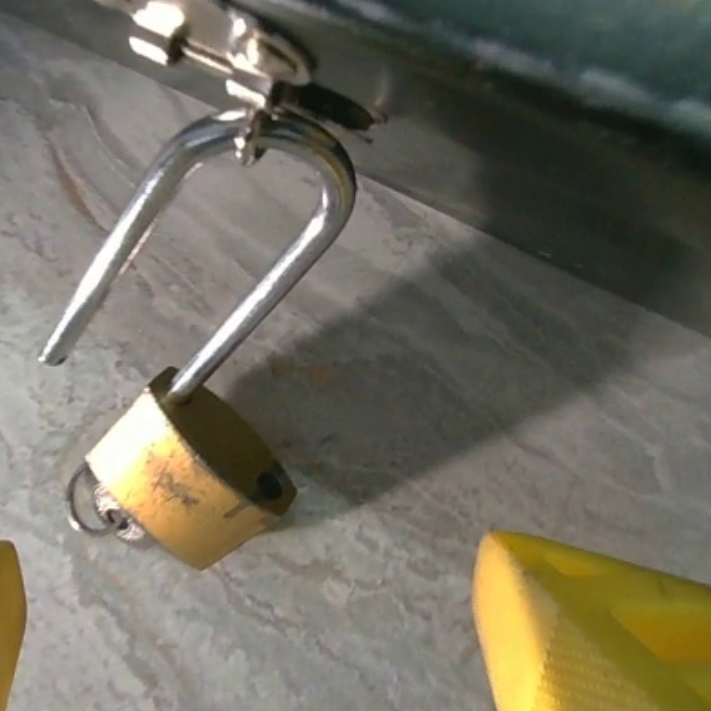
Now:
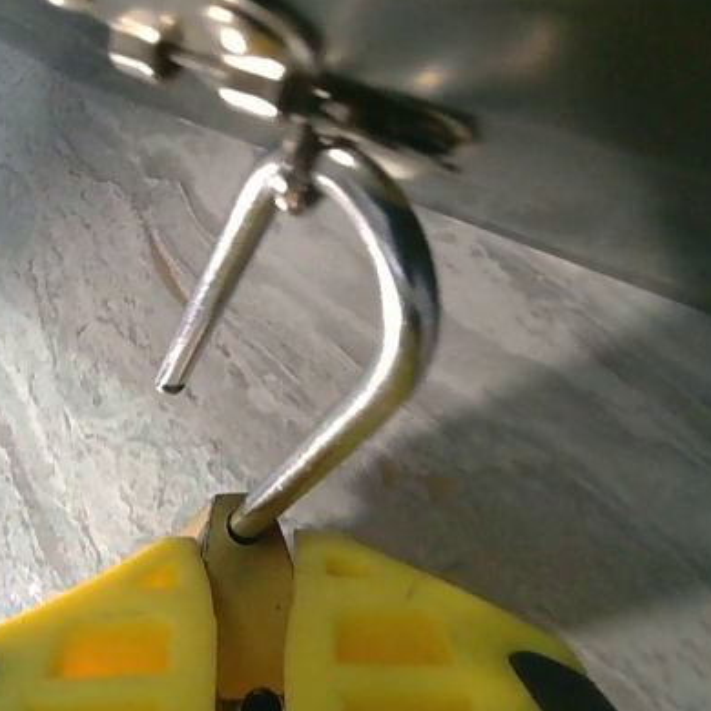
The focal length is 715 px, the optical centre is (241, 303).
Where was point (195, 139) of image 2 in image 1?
[101, 67]
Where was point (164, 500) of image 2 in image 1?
[74, 397]
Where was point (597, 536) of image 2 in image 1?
[436, 409]
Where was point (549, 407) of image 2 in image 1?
[406, 312]
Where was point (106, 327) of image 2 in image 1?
[11, 241]
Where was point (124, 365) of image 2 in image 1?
[31, 276]
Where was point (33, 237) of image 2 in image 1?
out of view
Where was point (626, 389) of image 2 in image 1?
[463, 298]
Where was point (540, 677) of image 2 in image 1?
on the gripper
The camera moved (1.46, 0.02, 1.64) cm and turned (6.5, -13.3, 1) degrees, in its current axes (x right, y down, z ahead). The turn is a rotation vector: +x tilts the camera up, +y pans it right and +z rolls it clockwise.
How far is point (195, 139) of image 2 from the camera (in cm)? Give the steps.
In image 1: (101, 67)
Lens distortion: small
With the camera's turn undone = (101, 67) rotated by (-6.5, 13.3, -1) degrees = (267, 159)
Parallax in x = 267 - 195 = 72 px
Pixels from centre = 267 - 241 = 26 px
Depth = (focal length × move right - pixels from centre × move ahead) / parallax = (715 × 1.46 - 26 × 1.64) / 72 = (1043.9 - 42.64) / 72 = 1001.26 / 72 = 13.9 cm
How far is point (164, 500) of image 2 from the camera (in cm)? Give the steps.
In image 1: (74, 397)
Lens distortion: small
With the camera's turn undone = (74, 397) rotated by (-6.5, 13.3, -1) degrees = (244, 479)
Parallax in x = 244 - 164 = 80 px
Pixels from centre = 244 - 241 = 3 px
Depth = (focal length × move right - pixels from centre × move ahead) / parallax = (715 × 1.46 - 3 × 1.64) / 80 = (1043.9 - 4.92) / 80 = 1038.98 / 80 = 13.0 cm
